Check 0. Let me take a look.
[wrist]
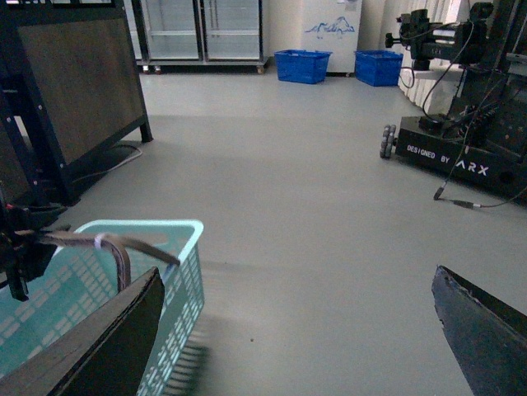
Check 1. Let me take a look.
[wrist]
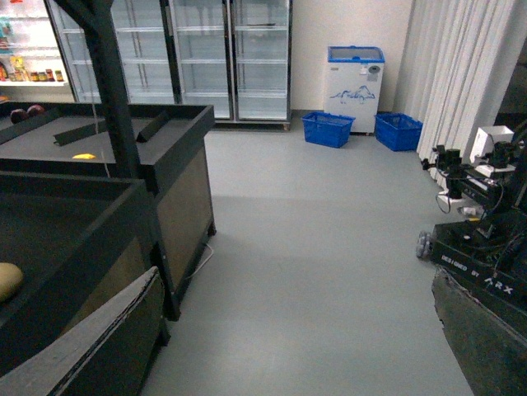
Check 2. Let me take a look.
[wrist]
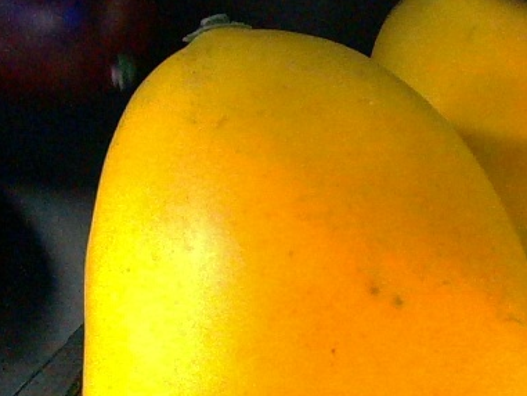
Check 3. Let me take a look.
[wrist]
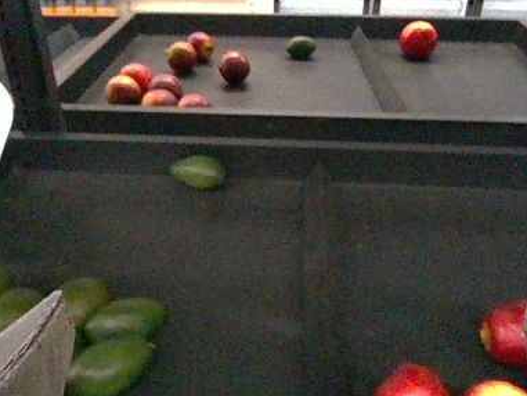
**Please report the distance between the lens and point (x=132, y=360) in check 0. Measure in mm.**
83 mm

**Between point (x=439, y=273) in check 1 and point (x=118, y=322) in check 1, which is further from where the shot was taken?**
Point (x=439, y=273) in check 1

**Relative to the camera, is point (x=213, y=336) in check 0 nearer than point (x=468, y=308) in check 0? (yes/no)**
No

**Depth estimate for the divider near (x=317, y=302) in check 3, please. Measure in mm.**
693 mm

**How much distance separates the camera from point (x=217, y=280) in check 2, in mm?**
62 mm

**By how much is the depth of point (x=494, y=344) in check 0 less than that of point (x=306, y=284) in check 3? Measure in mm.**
653 mm

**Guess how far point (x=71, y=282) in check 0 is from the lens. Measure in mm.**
597 mm

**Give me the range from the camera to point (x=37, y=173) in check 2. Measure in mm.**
178 mm

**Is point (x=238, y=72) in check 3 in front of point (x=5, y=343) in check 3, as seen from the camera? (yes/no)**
No

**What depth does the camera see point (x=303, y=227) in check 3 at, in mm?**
826 mm

